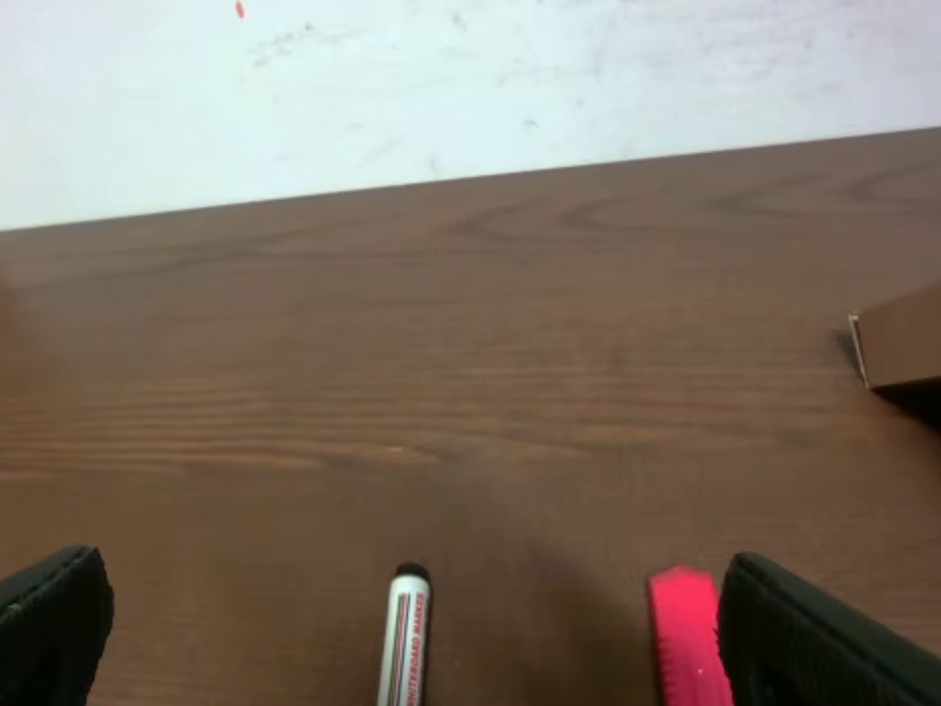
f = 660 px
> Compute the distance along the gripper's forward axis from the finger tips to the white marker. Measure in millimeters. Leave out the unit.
83
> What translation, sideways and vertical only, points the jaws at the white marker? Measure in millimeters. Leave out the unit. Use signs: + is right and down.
-3, +132
